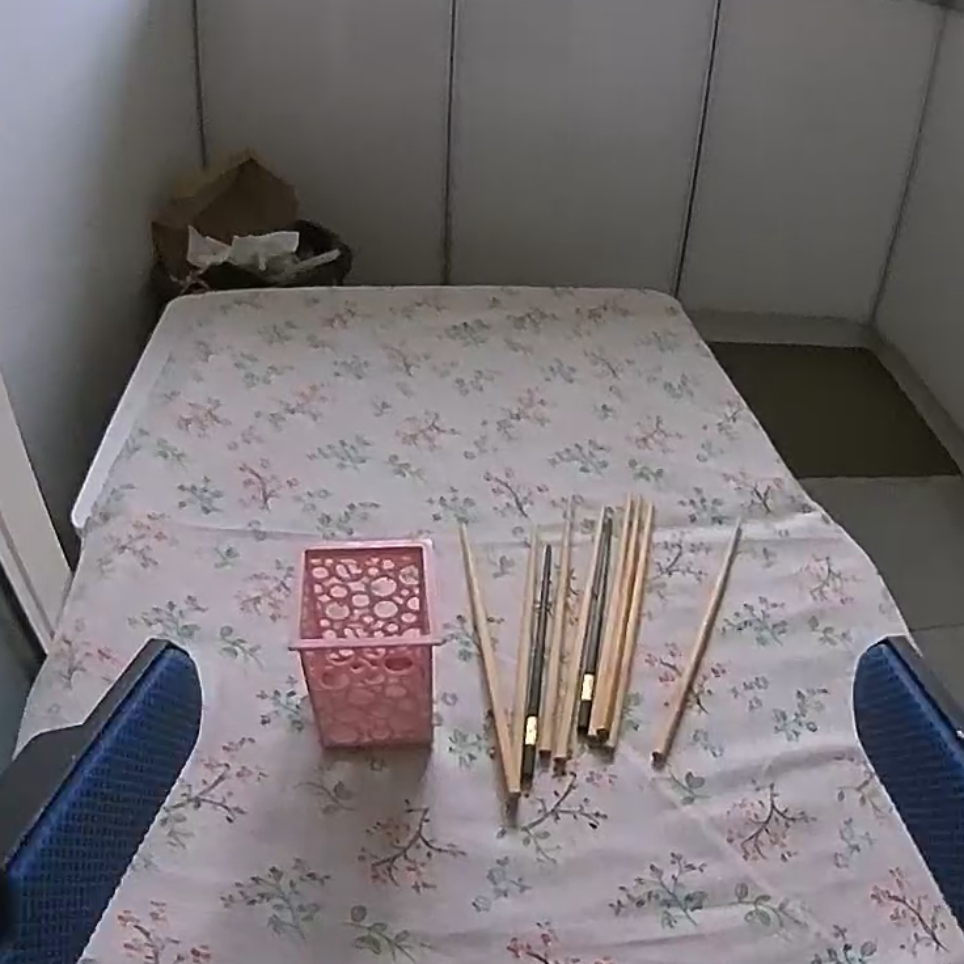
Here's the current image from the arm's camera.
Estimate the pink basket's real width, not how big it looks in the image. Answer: 7.3 cm
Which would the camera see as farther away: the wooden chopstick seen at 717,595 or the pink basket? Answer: The wooden chopstick
